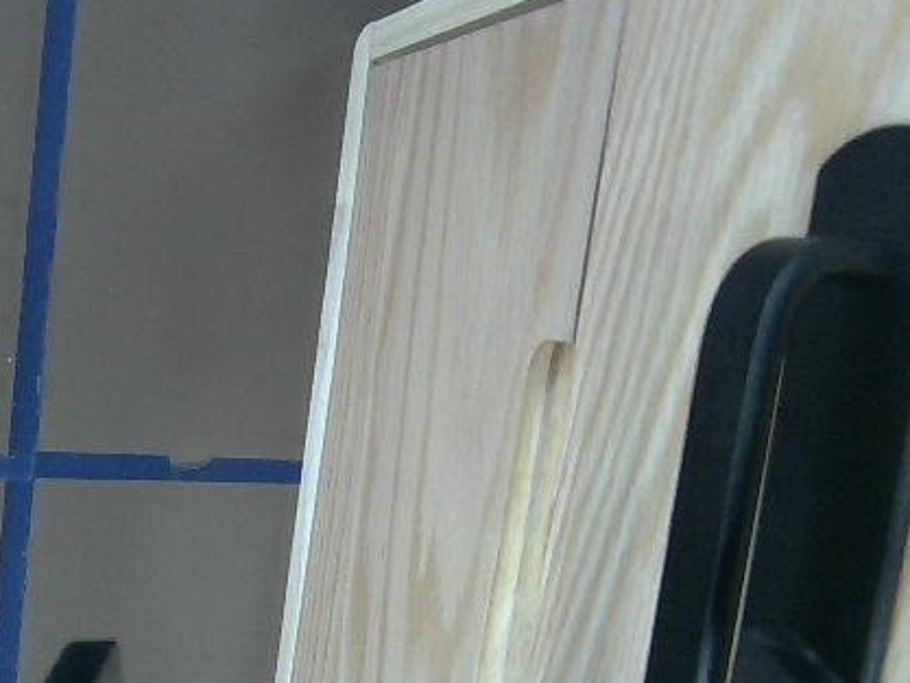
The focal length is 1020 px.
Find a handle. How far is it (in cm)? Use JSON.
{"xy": [823, 330], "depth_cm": 17.8}
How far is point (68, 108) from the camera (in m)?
0.355
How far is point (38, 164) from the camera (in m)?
0.354
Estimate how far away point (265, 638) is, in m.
0.423
